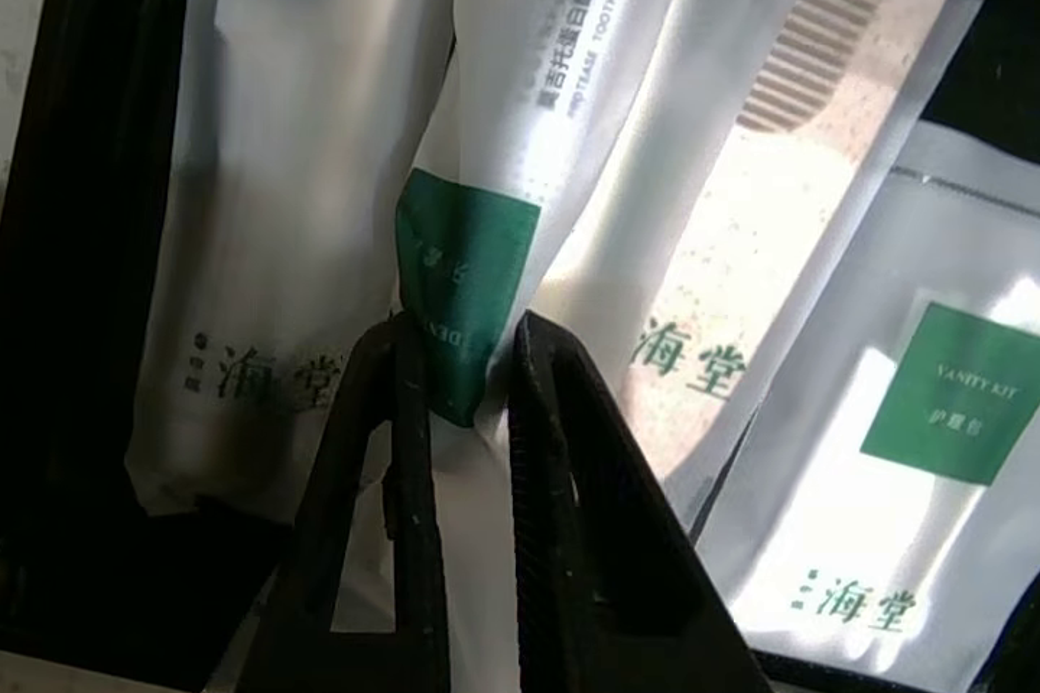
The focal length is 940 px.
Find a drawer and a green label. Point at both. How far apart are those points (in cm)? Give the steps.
Drawer: at (70, 220), depth ≈ 13.3 cm
Green label: at (951, 436), depth ≈ 16.5 cm
Gap in the image plane ≈ 14.9 cm
Depth gap = 16.5 - 13.3 = 3.2 cm
Straight-line distance = sqrt(gap in the image plane^2 + depth gap^2) = sqrt(14.9^2 + 3.2^2) = 15.2 cm
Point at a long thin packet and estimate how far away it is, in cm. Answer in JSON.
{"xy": [530, 78], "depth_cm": 11.4}
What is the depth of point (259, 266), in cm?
13.9
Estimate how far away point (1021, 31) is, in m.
0.146
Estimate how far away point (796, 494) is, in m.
0.167
